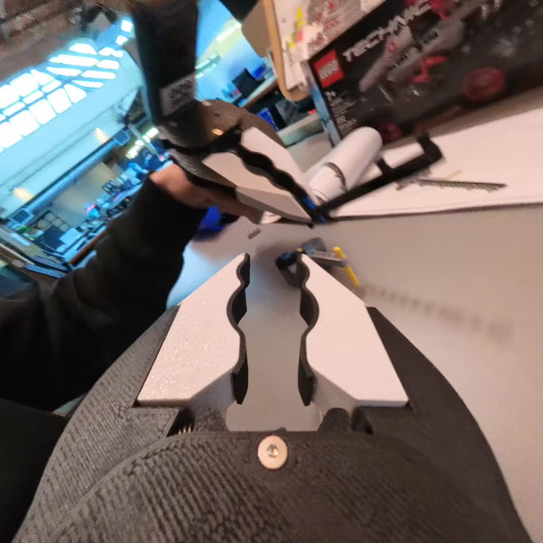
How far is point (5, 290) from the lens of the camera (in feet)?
3.41

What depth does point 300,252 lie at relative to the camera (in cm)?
23.6

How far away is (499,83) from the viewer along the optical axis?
0.856 ft

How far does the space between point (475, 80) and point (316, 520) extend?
39.0 centimetres

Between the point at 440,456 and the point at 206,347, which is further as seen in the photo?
the point at 206,347

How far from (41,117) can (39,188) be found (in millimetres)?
1235

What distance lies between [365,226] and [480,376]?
0.17 metres

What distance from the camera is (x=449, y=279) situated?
0.17 meters

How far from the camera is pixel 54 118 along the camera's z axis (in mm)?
4640

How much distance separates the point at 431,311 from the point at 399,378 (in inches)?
4.76

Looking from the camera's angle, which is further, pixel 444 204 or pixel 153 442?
pixel 444 204

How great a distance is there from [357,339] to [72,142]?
665.8cm

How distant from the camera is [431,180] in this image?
24.9 centimetres

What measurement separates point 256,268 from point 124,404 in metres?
0.28

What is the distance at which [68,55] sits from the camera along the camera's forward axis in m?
4.12

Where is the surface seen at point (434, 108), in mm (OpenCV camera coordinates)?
(193, -192, 301)

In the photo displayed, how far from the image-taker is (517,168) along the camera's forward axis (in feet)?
0.66

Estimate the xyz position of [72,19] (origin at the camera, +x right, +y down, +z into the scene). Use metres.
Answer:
(-2.881, -3.641, 3.761)

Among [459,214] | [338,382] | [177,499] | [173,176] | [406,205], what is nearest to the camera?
[177,499]

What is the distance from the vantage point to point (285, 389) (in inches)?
7.38

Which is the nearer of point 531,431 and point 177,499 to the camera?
point 177,499

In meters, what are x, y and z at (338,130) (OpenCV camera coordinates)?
(0.098, -0.205, 0.371)

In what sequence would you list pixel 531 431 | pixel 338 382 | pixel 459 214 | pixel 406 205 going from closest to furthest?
pixel 338 382
pixel 531 431
pixel 459 214
pixel 406 205
